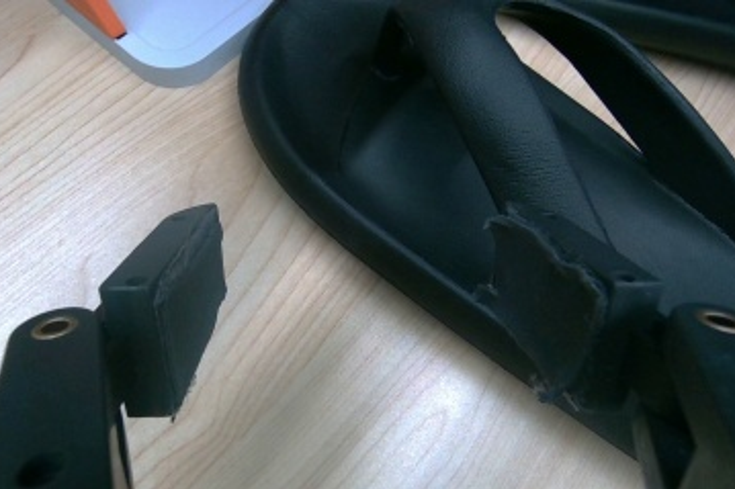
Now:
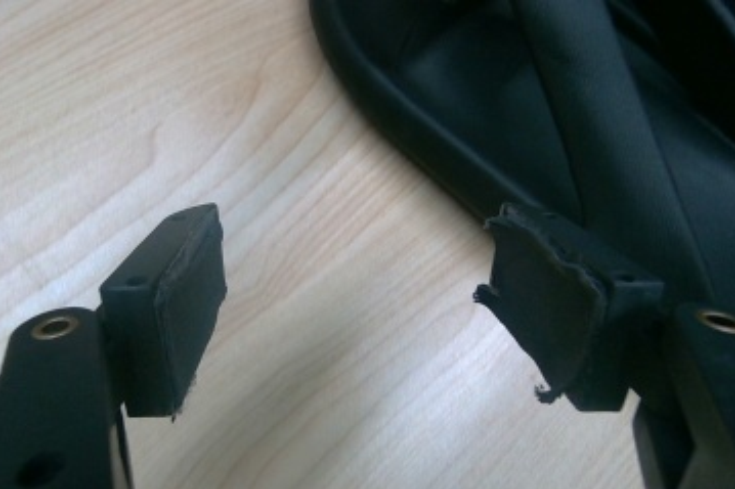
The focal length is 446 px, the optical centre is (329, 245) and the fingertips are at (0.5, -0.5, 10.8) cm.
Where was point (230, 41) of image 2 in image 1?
[160, 147]
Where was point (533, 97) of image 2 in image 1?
[472, 186]
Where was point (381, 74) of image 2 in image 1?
[319, 179]
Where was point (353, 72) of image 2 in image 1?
[290, 178]
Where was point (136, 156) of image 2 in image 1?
[67, 296]
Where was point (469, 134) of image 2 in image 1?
[418, 238]
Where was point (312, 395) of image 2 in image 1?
out of view
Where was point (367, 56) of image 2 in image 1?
[303, 160]
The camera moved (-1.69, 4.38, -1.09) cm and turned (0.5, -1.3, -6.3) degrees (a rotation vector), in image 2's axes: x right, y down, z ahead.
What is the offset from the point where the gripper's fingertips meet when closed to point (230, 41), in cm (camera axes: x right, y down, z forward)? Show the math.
Match in image 1: (160, 147)
Lens distortion: small
Corrected for the turn = (160, 147) rotated by (-0.5, 1.3, 6.3) degrees = (183, 135)
Parallax in y = 135 − 41 = 94 px
Pixels from centre = 135 − 245 = -110 px
Depth = (focal length × move down − pixels from centre × move ahead) / parallax = (446 × 4.38 − (-110) × (-1.09)) / 94 = (1953.48 − 119.9) / 94 = 1833.58 / 94 = 19.5 cm
Right of the camera = (x − centre x) × depth / focal length = (230 − 329) × 19.5 / 446 = -4.3 cm
Down from the camera = (y − centre y) × depth / focal length = (41 − 245) × 19.5 / 446 = -8.9 cm
From the fingertips = (right, down, depth) − fingertips = (-4.3, -8.9, 19.5) − (0.5, -0.5, 10.8) = (-4.8, -8.4, 8.7) cm
Between the fingers? no
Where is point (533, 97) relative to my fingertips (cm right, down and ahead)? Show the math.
Match in image 1: (472, 186)
Lens distortion: small
Corrected for the turn = (472, 186) rotated by (-0.5, 1.3, 6.3) degrees = (489, 206)
Parallax in y = 206 − 97 = 109 px
Pixels from centre = 206 − 245 = -39 px
Depth = (focal length × move down − pixels from centre × move ahead) / parallax = (446 × 4.38 − (-39) × (-1.09)) / 109 = (1953.48 − 42.51) / 109 = 1910.97 / 109 = 17.5 cm
Right of the camera = (x − centre x) × depth / focal length = (533 − 329) × 17.5 / 446 = 8.0 cm
Down from the camera = (y − centre y) × depth / focal length = (97 − 245) × 17.5 / 446 = -5.8 cm
From the fingertips = (right, down, depth) − fingertips = (8.0, -5.8, 17.5) − (0.5, -0.5, 10.8) = (7.5, -5.3, 6.7) cm
Between the fingers? no
